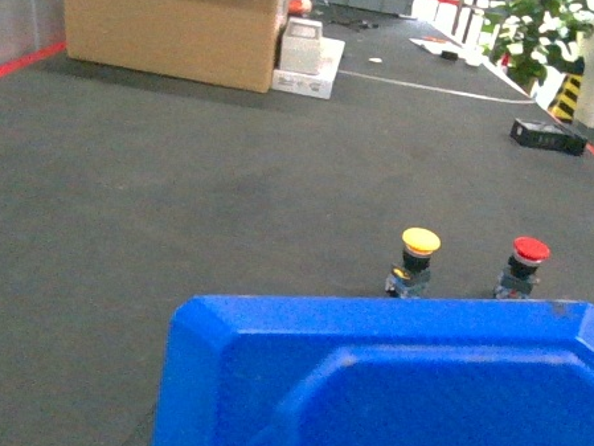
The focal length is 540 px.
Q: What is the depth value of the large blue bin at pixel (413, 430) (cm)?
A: About 6.1 centimetres
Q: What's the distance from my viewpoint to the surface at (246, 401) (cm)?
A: About 7.3 centimetres
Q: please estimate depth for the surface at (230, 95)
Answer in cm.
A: About 119.1 centimetres
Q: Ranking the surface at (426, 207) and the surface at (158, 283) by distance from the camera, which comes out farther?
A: The surface at (426, 207)
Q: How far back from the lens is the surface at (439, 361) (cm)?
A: About 6.5 centimetres
